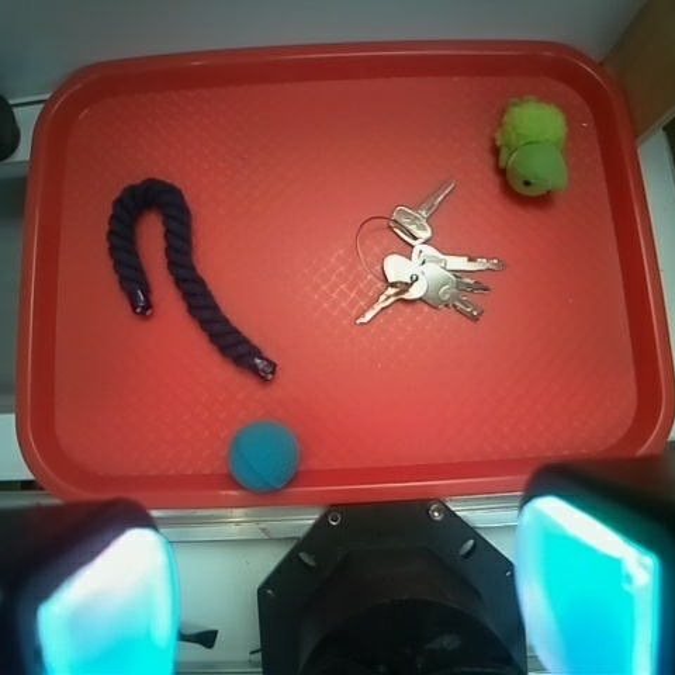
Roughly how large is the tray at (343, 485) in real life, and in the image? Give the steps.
Real size ≈ 43.7 cm
Opposite edges: (21, 289), (654, 258)
Size in pixels = √((654 − 21)² + (289 − 258)²) = 634 px
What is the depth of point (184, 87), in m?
0.338
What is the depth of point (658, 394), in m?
0.300
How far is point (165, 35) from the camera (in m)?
0.319
